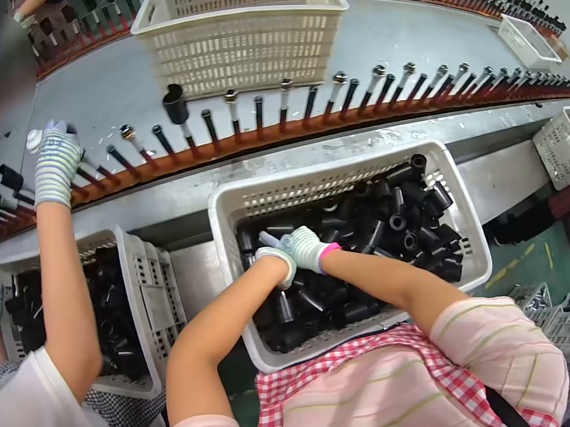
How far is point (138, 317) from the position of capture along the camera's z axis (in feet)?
1.31

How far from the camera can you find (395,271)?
384mm

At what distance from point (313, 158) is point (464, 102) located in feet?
1.92

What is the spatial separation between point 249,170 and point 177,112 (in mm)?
237

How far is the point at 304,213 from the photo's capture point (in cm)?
68.7

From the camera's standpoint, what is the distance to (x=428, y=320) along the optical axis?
31.8cm

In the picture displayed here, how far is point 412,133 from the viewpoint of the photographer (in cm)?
65.8

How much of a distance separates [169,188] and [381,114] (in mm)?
564

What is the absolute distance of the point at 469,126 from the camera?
2.254 feet

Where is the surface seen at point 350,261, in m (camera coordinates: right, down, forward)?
(0.117, 0.088, 0.472)

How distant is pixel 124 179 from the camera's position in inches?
21.64

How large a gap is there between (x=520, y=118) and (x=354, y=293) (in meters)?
0.97

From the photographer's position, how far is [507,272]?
136.9 cm

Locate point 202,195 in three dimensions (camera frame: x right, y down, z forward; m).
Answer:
(-0.181, -0.039, 0.576)

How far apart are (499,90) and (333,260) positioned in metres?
0.87

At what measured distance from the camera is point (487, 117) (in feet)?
2.30

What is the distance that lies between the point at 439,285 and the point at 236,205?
1.388 ft

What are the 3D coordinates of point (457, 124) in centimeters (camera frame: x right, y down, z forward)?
(53.9, -27.2, 68.4)
